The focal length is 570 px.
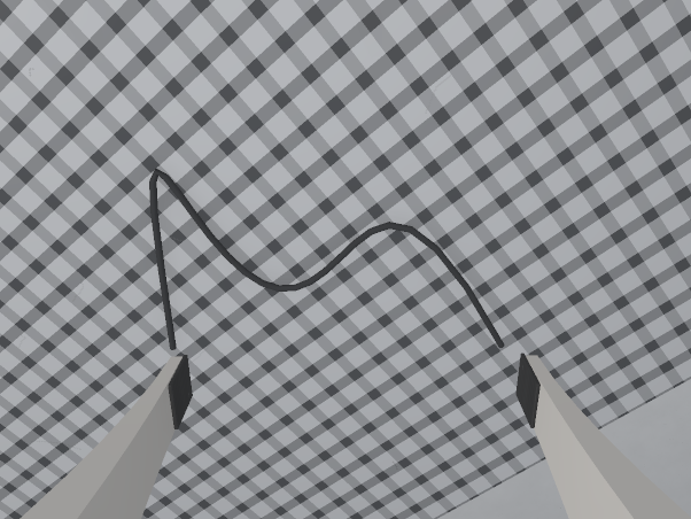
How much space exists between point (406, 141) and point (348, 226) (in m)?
0.044

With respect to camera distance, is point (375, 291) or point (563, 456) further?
point (375, 291)

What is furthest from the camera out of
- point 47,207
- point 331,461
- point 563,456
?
point 331,461

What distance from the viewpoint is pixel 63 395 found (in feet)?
0.956

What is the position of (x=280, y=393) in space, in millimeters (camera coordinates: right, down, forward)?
(-33, 67, 288)

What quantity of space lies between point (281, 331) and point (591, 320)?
0.146m

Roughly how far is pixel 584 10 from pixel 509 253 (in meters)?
0.100

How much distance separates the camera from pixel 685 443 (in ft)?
3.989

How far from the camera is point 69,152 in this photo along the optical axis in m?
0.240

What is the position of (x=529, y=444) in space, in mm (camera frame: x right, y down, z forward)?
(96, 97, 297)

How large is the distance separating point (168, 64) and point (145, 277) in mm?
95

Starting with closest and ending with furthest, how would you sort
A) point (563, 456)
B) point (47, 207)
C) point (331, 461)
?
point (563, 456)
point (47, 207)
point (331, 461)

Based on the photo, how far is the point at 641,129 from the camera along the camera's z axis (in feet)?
0.753

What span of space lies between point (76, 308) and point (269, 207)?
106 millimetres

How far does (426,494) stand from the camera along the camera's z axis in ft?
1.027

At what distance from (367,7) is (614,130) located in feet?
0.361

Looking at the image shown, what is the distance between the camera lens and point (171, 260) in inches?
10.19

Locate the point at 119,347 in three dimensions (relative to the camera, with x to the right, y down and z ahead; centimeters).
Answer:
(-10.9, 4.3, 27.9)

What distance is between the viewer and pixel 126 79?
22.7 cm

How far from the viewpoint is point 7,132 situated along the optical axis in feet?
0.778

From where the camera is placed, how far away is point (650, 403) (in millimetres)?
1175

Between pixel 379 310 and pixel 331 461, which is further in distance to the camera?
pixel 331 461
